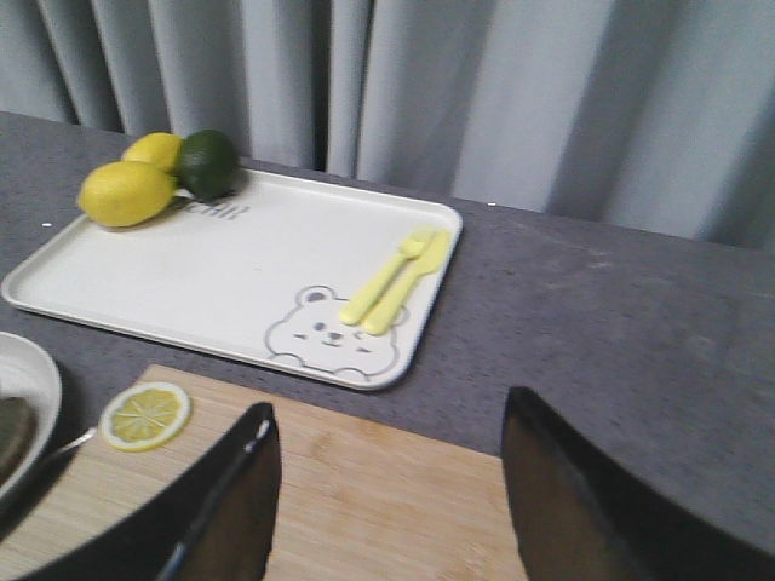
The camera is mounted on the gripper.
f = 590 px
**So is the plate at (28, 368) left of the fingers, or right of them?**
left

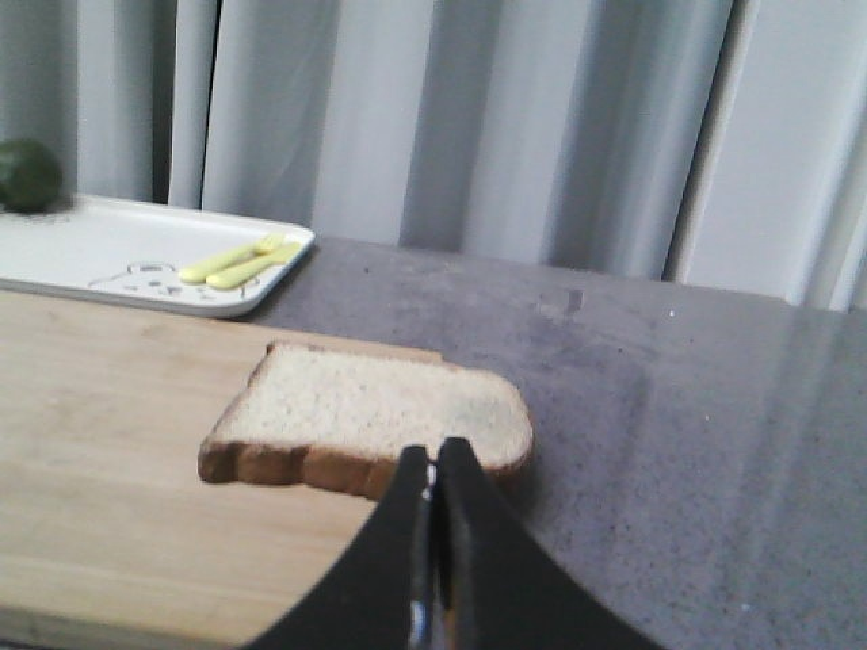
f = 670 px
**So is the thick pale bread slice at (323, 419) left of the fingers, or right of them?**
left

